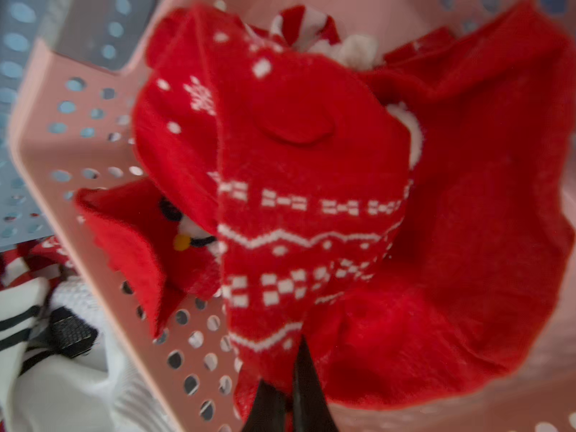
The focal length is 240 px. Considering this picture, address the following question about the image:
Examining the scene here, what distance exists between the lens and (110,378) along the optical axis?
176 mm

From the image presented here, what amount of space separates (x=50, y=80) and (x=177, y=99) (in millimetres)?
67

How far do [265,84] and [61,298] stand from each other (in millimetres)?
270

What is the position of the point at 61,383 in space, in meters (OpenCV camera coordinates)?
(-0.195, 0.135, 0.207)

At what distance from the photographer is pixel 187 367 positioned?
132mm

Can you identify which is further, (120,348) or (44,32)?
(120,348)

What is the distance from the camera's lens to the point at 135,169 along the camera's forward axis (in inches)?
7.08

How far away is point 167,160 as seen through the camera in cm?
11.7

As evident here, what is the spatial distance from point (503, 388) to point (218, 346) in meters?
0.167

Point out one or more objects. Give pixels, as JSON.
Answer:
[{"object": "red patterned sock", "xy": [297, 224]}]

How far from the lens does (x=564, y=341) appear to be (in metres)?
0.129

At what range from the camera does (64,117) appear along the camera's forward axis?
13.2 centimetres

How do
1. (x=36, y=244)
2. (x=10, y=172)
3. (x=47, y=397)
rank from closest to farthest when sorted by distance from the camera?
(x=10, y=172)
(x=47, y=397)
(x=36, y=244)

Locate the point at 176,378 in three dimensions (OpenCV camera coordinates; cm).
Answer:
(-5.8, 7.8, 12.6)

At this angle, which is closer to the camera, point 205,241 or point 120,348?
point 205,241

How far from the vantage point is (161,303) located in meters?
0.125

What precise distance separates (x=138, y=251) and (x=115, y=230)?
0.043 ft

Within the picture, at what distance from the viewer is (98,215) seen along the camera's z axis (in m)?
0.108
